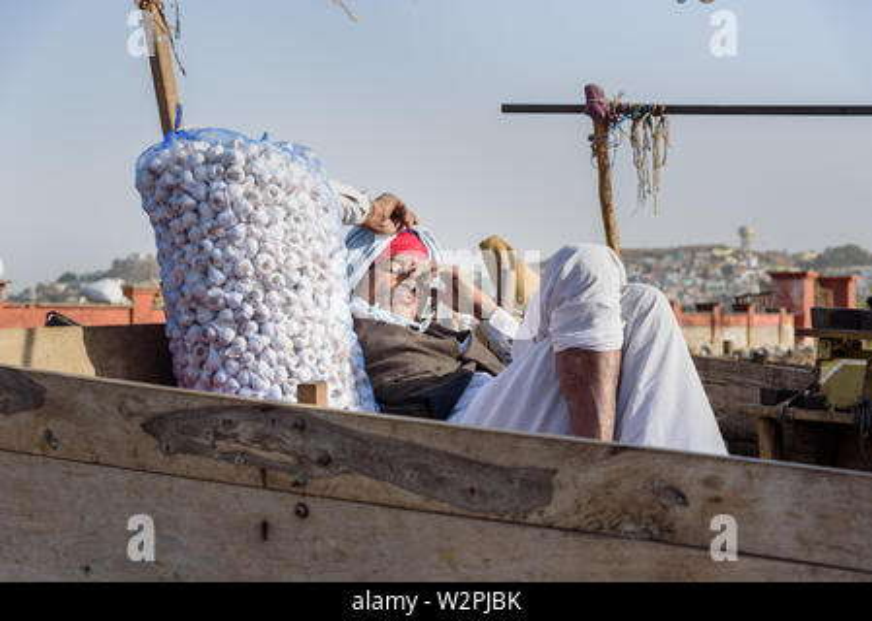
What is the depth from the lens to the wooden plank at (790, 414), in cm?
226.4
